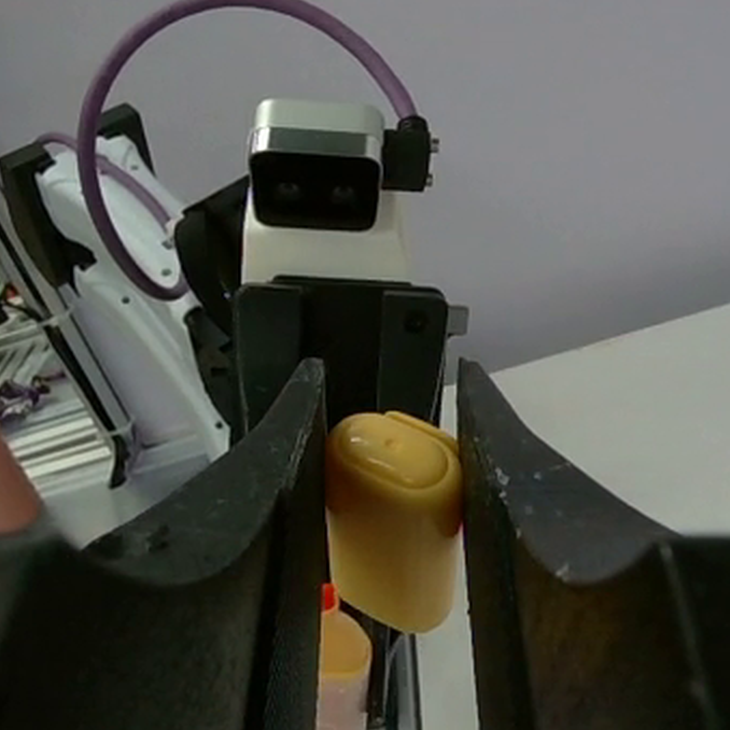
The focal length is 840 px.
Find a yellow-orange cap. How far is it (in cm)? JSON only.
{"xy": [395, 515], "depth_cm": 12.3}
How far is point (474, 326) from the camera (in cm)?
88.9
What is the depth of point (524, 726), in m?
0.070
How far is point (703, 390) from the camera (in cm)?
72.1
